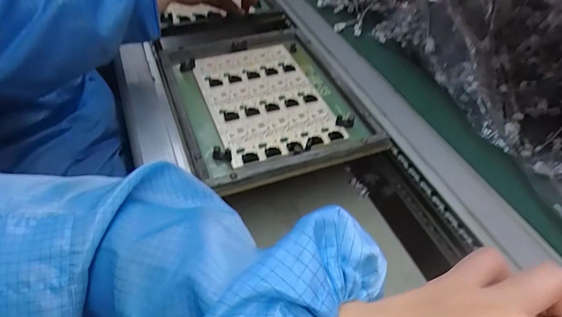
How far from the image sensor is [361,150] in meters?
0.392

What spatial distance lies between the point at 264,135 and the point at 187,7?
260mm

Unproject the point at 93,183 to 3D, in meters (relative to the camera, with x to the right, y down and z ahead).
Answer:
(-0.137, 0.018, 0.274)

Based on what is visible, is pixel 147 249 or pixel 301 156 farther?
pixel 301 156

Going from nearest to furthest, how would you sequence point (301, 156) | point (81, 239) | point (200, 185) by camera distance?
point (81, 239) → point (200, 185) → point (301, 156)

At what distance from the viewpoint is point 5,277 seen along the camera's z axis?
0.202 m

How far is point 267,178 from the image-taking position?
37.1cm

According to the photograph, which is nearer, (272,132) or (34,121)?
(272,132)

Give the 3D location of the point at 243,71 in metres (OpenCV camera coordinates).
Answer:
(-0.049, -0.113, 0.487)

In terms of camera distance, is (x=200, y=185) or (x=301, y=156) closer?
(x=200, y=185)

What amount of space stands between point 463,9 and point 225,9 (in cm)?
34.2

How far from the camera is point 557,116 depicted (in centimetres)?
42.0

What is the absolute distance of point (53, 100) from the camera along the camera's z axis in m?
0.569

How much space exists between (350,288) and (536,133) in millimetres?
351

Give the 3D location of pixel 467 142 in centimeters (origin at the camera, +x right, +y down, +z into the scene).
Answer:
(20.8, -1.8, 41.9)

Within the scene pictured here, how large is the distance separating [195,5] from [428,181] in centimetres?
40.1

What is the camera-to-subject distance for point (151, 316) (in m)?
0.200

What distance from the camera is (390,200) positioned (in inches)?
19.47

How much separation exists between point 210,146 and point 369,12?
0.339m

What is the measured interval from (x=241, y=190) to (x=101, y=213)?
151mm

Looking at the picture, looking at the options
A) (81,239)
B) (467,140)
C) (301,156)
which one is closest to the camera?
(81,239)

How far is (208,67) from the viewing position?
490 millimetres

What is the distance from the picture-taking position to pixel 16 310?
7.91 inches
